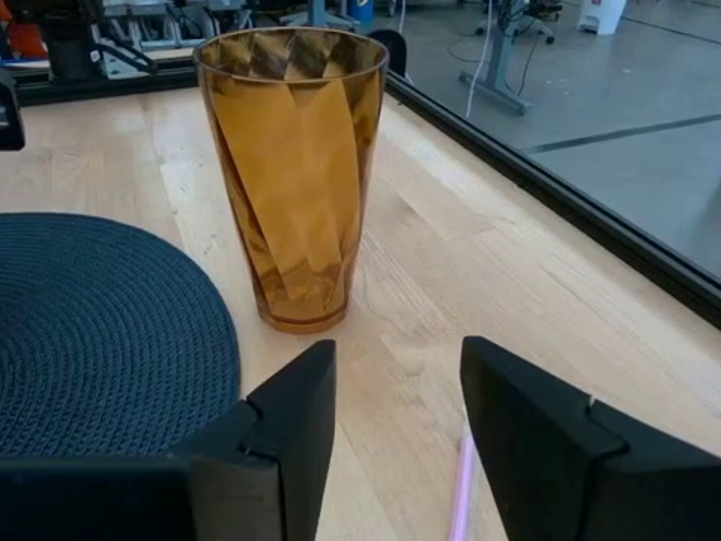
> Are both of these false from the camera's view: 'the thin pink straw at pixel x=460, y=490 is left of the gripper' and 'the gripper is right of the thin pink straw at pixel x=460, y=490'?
yes
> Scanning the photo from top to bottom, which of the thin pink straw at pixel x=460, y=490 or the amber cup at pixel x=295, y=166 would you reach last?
the thin pink straw
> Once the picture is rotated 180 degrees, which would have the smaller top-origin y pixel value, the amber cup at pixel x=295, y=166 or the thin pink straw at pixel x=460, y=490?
the thin pink straw
